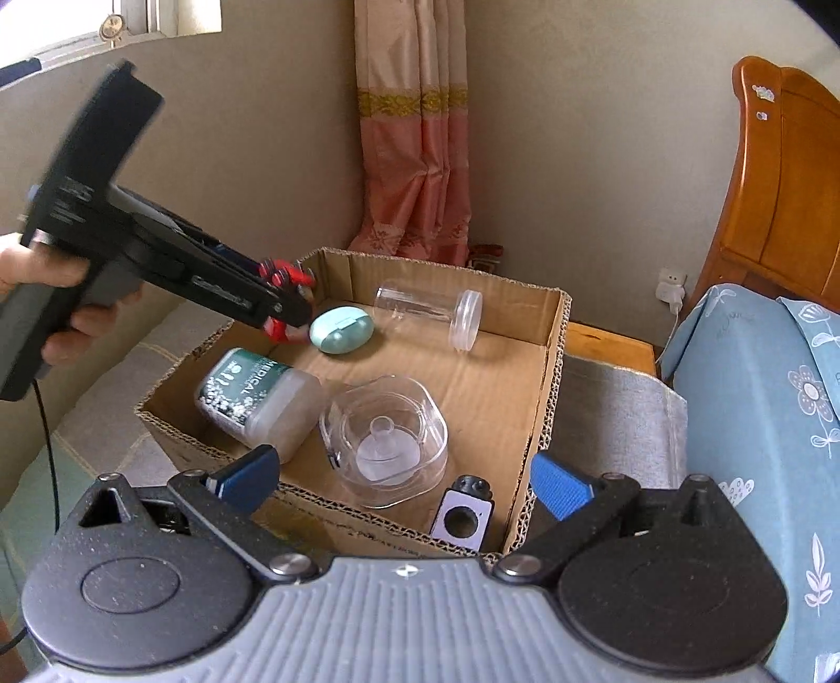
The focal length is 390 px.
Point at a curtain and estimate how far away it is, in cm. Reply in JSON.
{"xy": [415, 158], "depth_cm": 75.0}
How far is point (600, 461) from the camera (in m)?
0.27
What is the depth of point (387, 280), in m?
0.38
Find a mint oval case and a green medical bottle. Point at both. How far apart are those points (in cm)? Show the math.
Mint oval case: at (342, 329), depth ≈ 33.7 cm
Green medical bottle: at (258, 400), depth ≈ 25.0 cm
Gap across the image ≈ 6.9 cm
Depth gap = 33.7 − 25.0 = 8.7 cm
Total distance = √(gap across the image² + depth gap²) = √(6.9² + 8.7²) = 11.1 cm
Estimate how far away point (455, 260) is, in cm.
95.3
